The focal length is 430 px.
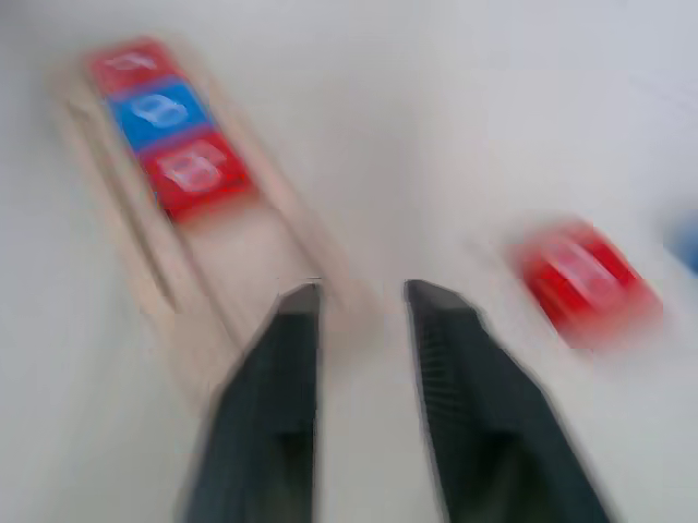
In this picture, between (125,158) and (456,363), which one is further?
(125,158)

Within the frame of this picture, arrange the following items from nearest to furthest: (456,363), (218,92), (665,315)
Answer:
(456,363) → (665,315) → (218,92)

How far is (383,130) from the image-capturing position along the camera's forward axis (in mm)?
189

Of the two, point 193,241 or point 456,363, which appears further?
point 193,241

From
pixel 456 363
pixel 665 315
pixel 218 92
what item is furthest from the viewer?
pixel 218 92

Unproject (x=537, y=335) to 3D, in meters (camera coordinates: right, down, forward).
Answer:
(0.063, 0.024, 0.139)

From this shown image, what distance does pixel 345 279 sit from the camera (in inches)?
5.93

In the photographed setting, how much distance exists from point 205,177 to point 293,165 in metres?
0.04

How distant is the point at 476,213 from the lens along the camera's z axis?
0.17 metres

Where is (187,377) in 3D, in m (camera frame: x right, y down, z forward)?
(-0.049, 0.037, 0.135)

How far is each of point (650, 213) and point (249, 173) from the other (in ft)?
0.51

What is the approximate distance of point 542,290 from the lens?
14.6 centimetres

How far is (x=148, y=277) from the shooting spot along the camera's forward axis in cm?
15.2

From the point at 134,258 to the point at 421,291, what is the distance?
0.370 ft

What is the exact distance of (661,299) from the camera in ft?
0.47

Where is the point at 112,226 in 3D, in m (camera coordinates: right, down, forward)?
(-0.087, -0.013, 0.163)

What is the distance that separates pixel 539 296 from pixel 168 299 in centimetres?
12.7

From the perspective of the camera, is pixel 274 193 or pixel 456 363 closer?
pixel 456 363

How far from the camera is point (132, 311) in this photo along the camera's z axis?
0.479 ft

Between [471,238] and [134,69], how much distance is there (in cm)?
17.0

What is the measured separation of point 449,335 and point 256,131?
5.63 inches

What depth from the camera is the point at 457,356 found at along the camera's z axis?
68mm

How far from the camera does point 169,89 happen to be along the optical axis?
0.630ft
